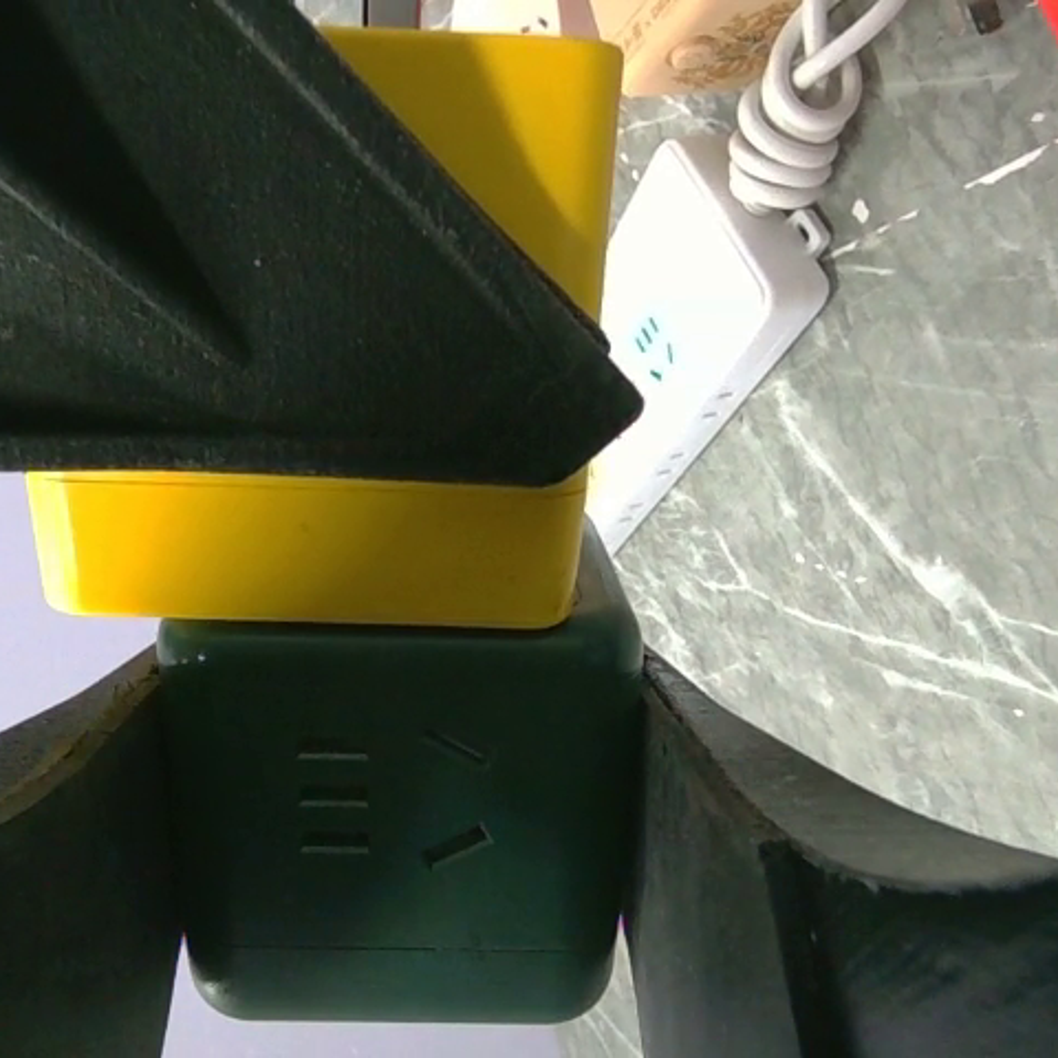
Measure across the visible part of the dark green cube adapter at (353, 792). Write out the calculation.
Physical size ≈ 5.6 cm
Edge pixels: (175, 806), (636, 772)
Apparent size = √((636 - 175)² + (806 - 772)²) = 462 px
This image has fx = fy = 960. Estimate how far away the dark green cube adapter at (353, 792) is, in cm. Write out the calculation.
Distance = focal length · physical size / apparent size = 960 · 5.6 / 462 = 11.6 cm
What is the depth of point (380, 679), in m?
0.11
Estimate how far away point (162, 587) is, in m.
0.10
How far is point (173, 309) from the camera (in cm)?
7.9
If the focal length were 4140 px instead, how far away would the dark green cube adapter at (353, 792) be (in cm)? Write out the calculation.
Distance = focal length · physical size / apparent size = 4140 · 5.6 / 462 = 50.2 cm
